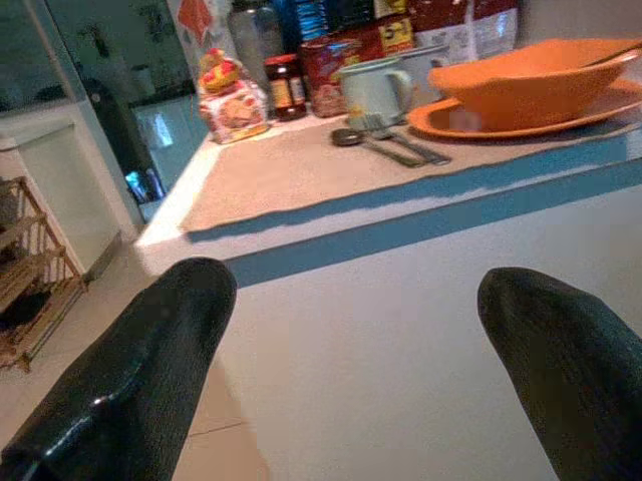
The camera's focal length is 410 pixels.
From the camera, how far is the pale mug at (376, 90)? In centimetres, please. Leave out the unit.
49.0
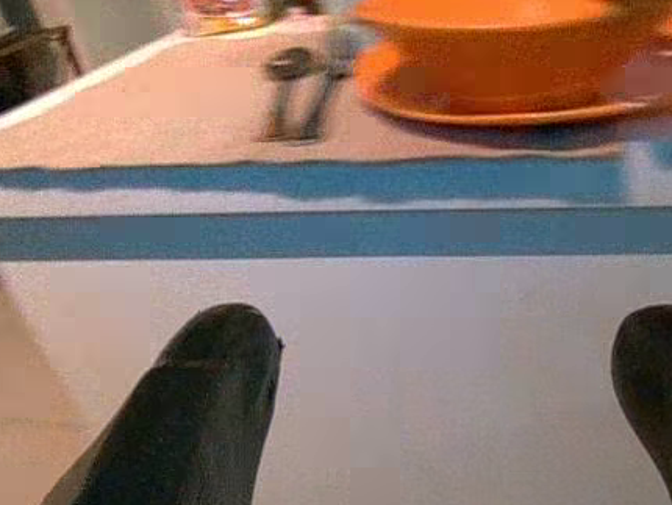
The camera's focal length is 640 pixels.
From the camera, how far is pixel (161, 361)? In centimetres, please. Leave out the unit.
8.2
